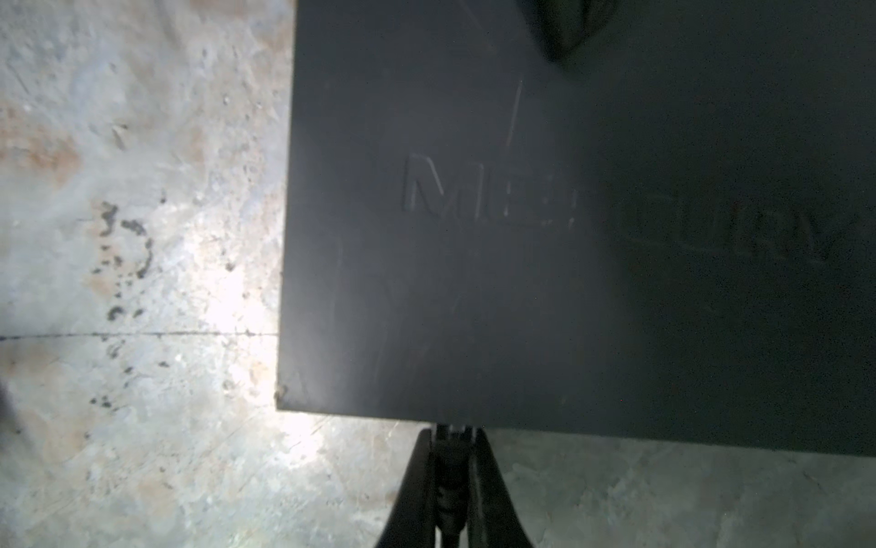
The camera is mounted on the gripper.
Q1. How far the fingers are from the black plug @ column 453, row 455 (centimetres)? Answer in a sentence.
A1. The gap is 1.5 cm.

